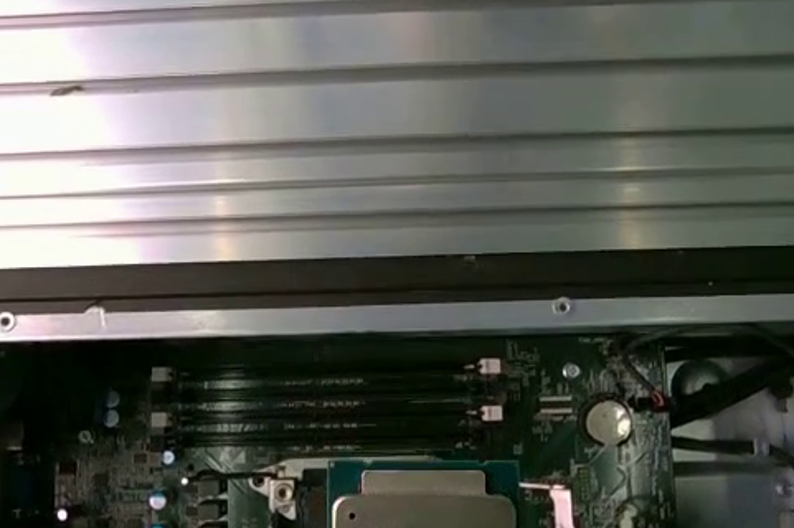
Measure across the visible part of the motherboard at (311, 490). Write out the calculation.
Actual size ≈ 28.6 cm
Endpoints: (52, 504), (670, 472)
Size in the image = √((670 − 52)² + (504 − 472)²) = 619 px
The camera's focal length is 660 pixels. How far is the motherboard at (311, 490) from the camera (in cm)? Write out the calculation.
Depth = focal length × actual size ÷ size in the image = 660 × 28.6 ÷ 619 = 30.5 cm
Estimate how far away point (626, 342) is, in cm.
30.3
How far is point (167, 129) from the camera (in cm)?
34.4
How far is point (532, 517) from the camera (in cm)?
29.8
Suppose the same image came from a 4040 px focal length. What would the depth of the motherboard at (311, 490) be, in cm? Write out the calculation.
Depth = focal length × actual size ÷ size in the image = 4040 × 28.6 ÷ 619 = 186.7 cm
